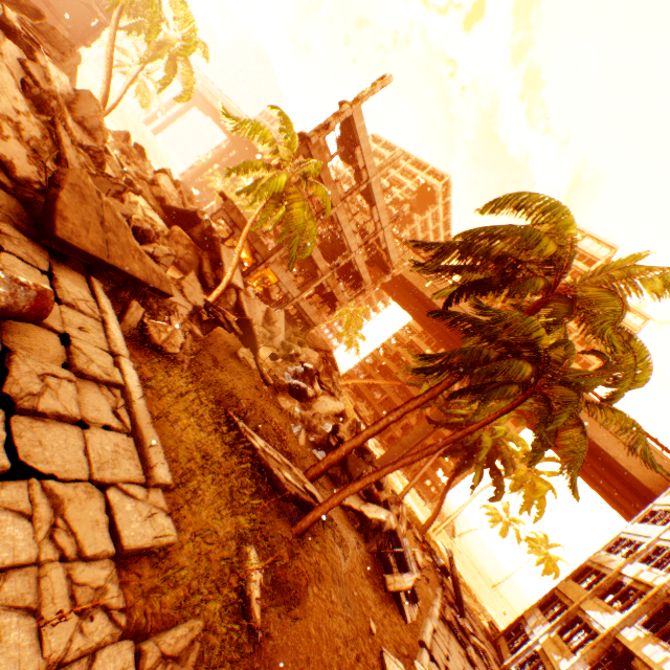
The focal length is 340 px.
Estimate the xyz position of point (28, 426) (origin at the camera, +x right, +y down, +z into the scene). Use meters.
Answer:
(-3.34, 1.00, 3.66)

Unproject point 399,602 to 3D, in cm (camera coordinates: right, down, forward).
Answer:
(230, 954, 1195)

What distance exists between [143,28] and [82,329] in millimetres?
29416

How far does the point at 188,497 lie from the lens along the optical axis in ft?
17.3

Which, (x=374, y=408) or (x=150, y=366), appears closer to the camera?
(x=150, y=366)

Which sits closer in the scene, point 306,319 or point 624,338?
point 624,338

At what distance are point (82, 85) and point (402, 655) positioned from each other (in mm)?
78413

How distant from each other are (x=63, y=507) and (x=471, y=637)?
19641 mm

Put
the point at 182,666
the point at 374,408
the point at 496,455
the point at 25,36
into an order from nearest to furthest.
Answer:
the point at 182,666 → the point at 25,36 → the point at 496,455 → the point at 374,408

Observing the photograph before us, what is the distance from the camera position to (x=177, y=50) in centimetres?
2342

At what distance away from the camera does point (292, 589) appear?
687 centimetres

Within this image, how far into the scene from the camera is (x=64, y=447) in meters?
3.86

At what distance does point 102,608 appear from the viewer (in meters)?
3.07

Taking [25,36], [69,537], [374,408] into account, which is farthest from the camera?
[374,408]

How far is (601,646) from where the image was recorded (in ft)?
48.3

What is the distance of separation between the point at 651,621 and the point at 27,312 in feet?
79.1

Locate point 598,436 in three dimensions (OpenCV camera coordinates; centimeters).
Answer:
(2256, 866, 2870)

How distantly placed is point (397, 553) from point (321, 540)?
5.81 m

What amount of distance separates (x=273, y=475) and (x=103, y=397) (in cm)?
491

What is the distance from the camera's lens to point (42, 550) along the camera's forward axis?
9.63 ft

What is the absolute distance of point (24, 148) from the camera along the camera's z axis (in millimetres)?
7391

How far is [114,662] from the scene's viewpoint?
288 centimetres
